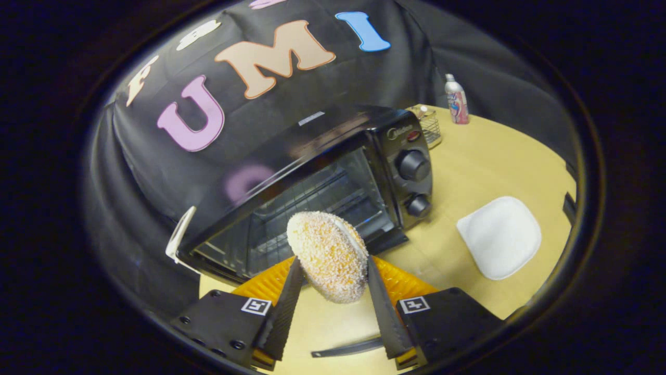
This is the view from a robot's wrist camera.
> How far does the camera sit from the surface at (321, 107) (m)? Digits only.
0.539
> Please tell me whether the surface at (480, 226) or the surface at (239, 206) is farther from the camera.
surface at (480, 226)
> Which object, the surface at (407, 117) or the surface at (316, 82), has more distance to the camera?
surface at (316, 82)
